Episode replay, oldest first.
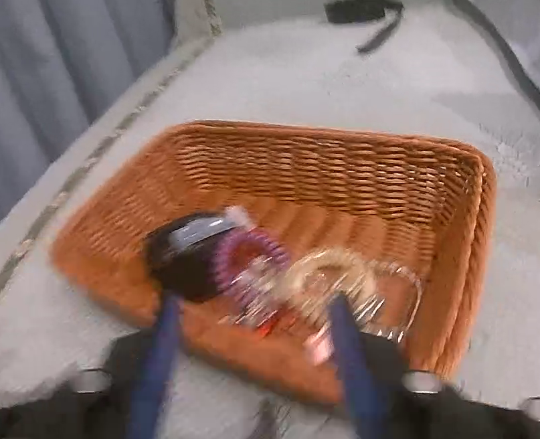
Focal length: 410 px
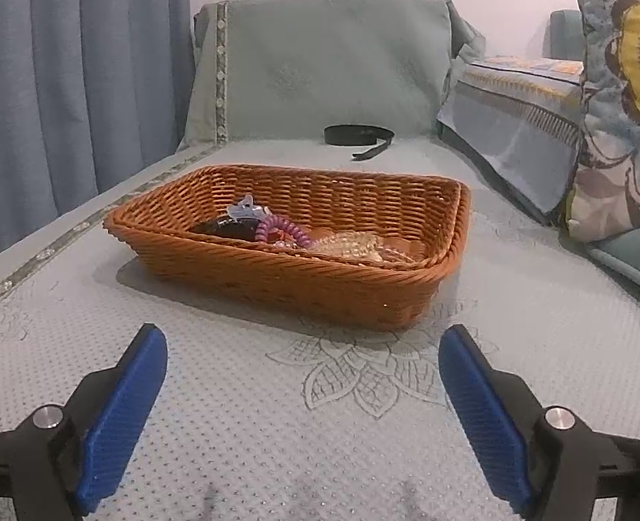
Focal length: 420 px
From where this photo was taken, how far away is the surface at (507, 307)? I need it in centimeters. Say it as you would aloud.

Thirty-one centimetres

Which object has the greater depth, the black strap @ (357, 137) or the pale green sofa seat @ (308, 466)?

The black strap

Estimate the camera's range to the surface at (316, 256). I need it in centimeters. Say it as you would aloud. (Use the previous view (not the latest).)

Twenty-seven centimetres

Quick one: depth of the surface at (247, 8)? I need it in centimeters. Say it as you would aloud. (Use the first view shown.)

Ninety-seven centimetres

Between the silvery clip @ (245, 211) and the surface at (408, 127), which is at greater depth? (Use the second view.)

The surface at (408, 127)

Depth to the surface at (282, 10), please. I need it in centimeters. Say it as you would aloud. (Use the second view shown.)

One hundred eight centimetres

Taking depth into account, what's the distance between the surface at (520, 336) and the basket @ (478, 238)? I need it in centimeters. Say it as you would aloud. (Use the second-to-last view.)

Eight centimetres

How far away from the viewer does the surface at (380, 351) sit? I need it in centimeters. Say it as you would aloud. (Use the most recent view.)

Twenty-seven centimetres

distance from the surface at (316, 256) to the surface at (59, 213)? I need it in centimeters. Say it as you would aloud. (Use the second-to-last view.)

Thirty-four centimetres

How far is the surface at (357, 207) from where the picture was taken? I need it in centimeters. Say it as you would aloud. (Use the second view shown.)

Forty-one centimetres

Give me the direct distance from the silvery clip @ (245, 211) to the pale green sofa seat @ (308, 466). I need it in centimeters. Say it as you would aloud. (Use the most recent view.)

Twenty-one centimetres

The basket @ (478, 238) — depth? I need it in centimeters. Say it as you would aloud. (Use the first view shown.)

Twenty centimetres

